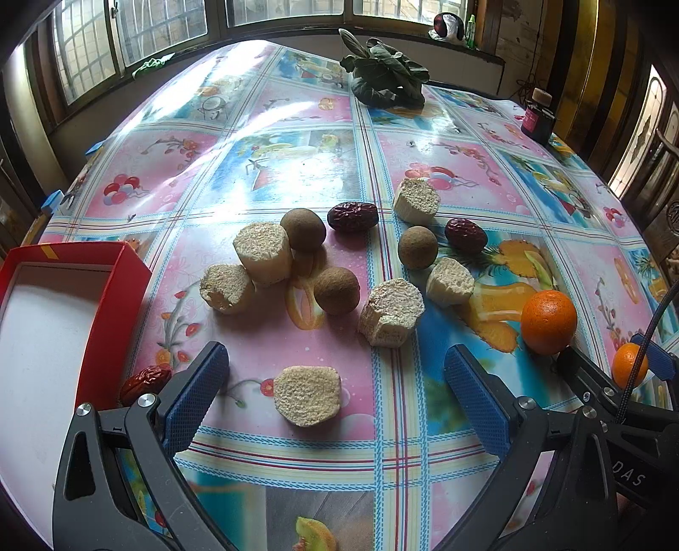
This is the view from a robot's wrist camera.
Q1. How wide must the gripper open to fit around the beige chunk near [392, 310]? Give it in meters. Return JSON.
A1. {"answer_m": 0.023}

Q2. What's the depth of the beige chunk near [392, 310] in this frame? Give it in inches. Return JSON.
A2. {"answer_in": 4.2}

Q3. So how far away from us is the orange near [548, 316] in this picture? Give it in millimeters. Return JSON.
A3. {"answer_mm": 94}

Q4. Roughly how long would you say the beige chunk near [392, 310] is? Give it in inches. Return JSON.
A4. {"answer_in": 1.3}

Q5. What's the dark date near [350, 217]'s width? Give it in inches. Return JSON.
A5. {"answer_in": 0.7}

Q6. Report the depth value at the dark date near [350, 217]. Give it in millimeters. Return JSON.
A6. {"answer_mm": 145}

